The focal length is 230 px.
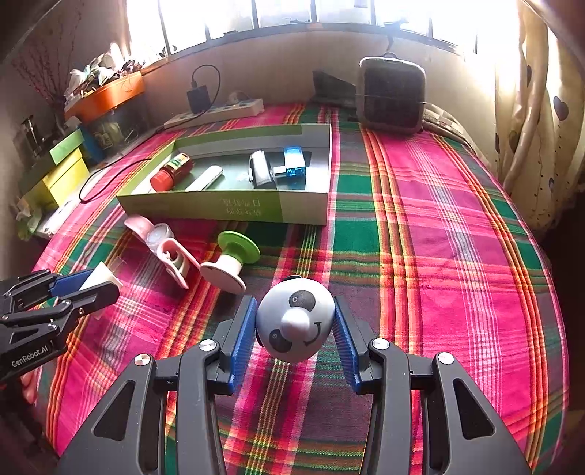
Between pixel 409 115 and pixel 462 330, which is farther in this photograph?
pixel 409 115

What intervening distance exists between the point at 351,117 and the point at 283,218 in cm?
31.7

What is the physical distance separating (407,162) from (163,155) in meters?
0.34

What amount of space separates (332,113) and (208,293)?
0.41 metres

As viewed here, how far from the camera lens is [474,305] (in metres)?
0.12

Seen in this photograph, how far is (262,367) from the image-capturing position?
0.12 metres

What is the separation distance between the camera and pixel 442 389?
0.05 metres

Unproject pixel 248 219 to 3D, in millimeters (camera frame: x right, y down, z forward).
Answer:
(-38, -24, 197)

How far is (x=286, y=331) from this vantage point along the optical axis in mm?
99

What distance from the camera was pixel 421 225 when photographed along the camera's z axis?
17.9cm

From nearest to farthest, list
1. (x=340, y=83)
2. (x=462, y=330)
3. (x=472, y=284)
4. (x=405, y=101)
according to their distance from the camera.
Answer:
(x=462, y=330) → (x=472, y=284) → (x=405, y=101) → (x=340, y=83)

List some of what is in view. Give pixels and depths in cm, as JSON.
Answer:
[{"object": "panda figurine", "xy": [295, 323], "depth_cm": 9.9}]

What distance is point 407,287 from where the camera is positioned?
0.14 meters

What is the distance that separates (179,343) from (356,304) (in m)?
0.12

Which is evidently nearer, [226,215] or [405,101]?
[226,215]

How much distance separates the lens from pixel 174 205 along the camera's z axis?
196 millimetres

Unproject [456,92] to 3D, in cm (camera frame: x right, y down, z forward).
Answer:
(40.6, -37.6, 34.1)

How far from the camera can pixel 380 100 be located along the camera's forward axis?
282 mm
